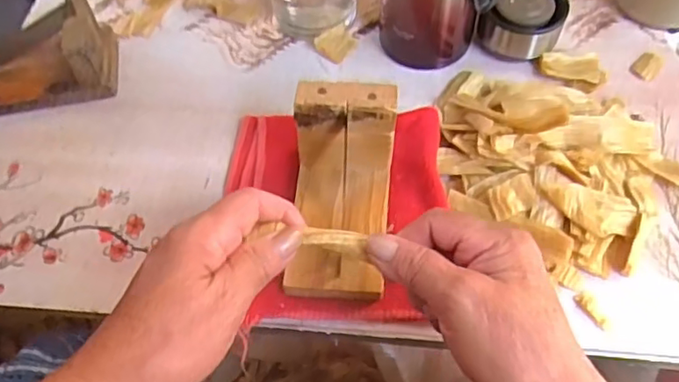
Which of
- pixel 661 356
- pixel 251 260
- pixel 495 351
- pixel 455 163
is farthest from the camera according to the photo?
pixel 455 163

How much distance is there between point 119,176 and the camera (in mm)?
436

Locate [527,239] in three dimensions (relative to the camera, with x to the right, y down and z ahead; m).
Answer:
(0.089, 0.023, 0.284)

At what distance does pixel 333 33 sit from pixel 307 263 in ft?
0.70

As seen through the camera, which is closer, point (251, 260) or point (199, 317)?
point (199, 317)

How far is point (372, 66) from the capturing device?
481 millimetres

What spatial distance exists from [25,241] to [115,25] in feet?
0.68

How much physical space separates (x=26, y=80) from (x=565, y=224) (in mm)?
414

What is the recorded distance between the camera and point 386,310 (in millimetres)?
365

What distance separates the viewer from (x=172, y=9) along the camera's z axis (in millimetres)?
529

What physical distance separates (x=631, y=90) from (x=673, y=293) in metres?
0.17

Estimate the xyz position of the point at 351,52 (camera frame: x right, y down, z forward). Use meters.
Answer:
(0.010, -0.113, 0.488)

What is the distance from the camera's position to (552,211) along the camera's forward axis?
38.6 centimetres

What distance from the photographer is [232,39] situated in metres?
0.51

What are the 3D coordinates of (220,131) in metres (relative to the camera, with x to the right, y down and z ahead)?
(-0.090, -0.045, 0.454)

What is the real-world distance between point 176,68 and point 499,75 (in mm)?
261

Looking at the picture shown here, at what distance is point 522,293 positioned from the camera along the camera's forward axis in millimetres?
263

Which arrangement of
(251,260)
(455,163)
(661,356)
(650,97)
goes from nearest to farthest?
(251,260)
(661,356)
(455,163)
(650,97)

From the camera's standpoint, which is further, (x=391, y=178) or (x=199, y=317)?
(x=391, y=178)

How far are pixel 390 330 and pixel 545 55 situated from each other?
0.822 ft

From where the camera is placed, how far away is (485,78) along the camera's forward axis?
461 millimetres

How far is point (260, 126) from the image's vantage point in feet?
1.45

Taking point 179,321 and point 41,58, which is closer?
point 179,321
